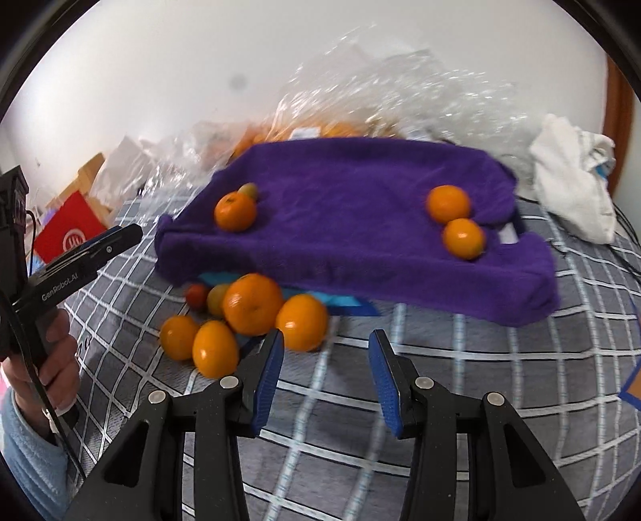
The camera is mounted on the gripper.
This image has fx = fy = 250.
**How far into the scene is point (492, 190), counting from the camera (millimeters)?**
199 millimeters

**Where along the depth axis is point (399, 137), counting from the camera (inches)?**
11 inches

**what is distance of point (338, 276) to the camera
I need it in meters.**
0.17 meters

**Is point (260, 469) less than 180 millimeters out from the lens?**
Yes

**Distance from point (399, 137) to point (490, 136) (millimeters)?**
159 millimeters

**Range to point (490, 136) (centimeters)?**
28 centimeters

